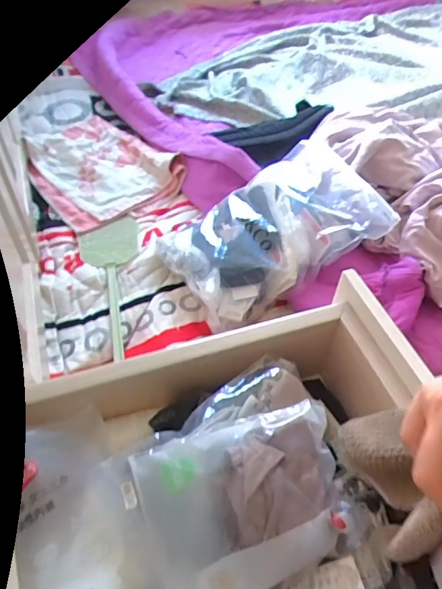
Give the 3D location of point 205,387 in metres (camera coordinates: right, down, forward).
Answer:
(-0.016, 0.099, 0.487)

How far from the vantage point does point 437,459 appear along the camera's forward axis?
0.27 meters

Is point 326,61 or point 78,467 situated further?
point 326,61

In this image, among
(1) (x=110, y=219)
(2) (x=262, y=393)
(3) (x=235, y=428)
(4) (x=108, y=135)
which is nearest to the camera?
(3) (x=235, y=428)

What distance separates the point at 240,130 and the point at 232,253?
48.5 centimetres

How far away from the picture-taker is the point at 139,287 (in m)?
0.85

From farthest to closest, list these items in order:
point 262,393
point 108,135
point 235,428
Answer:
point 108,135 → point 262,393 → point 235,428

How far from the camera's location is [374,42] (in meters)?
1.46

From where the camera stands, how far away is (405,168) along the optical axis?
85.4 cm

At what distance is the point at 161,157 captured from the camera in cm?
104.1

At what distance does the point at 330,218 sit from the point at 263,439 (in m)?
0.51

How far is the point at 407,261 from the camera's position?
0.79 metres

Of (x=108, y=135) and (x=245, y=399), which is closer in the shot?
(x=245, y=399)

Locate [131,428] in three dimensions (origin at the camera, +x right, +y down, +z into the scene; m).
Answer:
(-0.089, 0.132, 0.448)

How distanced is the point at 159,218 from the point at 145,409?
57.5 centimetres

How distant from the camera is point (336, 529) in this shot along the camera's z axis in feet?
1.27

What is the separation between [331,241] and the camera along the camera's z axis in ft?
2.59

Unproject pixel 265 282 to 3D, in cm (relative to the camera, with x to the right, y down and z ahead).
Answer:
(7.7, -2.0, 78.8)

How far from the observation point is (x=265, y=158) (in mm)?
1113

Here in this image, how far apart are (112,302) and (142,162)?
0.42 metres

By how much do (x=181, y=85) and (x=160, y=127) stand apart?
273 mm

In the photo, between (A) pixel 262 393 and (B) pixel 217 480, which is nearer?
(B) pixel 217 480

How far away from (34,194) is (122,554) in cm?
82.1
